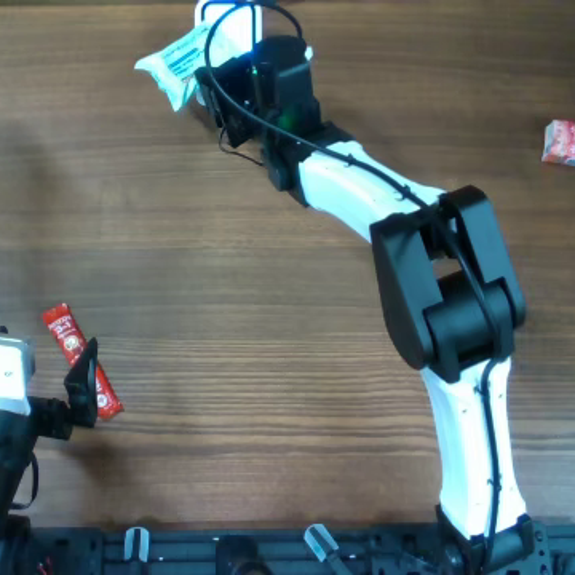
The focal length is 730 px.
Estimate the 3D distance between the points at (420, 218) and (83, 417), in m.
0.377
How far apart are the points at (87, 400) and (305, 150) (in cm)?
32.8
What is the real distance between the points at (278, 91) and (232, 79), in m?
0.123
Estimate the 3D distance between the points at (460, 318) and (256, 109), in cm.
38.0
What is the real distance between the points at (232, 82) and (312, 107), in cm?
12.8
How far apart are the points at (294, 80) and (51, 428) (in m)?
0.423
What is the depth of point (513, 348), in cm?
58.1
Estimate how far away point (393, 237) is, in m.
0.551
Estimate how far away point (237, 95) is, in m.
0.846
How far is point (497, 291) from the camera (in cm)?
56.6
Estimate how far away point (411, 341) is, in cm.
57.6
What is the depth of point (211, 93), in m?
0.850
